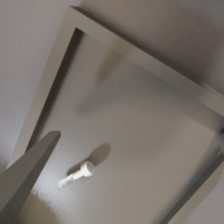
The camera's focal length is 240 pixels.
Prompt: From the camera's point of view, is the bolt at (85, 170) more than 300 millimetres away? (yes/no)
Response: No.

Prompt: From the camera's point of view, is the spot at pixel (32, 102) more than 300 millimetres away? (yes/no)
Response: No.

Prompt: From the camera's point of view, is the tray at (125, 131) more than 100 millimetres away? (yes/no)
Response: Yes.

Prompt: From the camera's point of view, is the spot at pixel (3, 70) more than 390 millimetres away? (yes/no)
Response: No.

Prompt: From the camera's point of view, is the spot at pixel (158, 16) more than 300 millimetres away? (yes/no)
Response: No.

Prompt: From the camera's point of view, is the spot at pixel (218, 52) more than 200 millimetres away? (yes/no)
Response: No.

